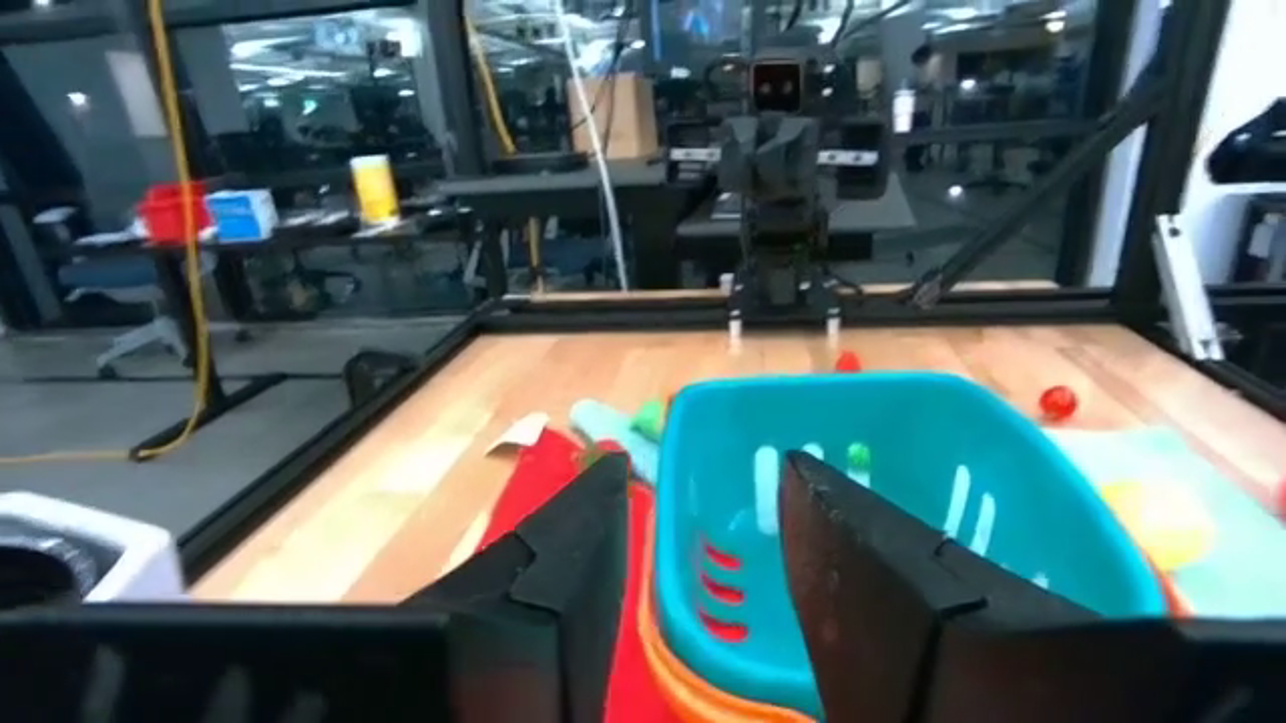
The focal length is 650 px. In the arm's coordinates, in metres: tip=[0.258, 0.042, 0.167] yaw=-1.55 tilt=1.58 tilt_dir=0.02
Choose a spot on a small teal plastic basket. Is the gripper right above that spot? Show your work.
Small teal plastic basket: pixel (971, 468)
Spot straight below the gripper: below the picture
Offset right in the picture ≈ 0.144 m
Offset up in the picture ≈ 0.193 m
Picture right, in the arm's axes = (cos(yaw), sin(yaw)) = (cos(-1.55), sin(-1.55)) = (0.021, -1.000)
Picture up, in the arm's axes = (-sin(yaw), cos(yaw)) = (1.000, 0.021)
Move = offset right * picture right + offset up * picture up = 0.144 * (0.021, -1.000) + 0.193 * (1.000, 0.021) = (0.196, -0.140) m
Goal = tip + move = (0.258, 0.042) + (0.196, -0.140) = (0.454, -0.098) m
Distance to move = sqrt(0.196^2 + (-0.140)^2) = 0.241 m
Lined up (within 0.02 m)? 0.241 >= 0.02, so no
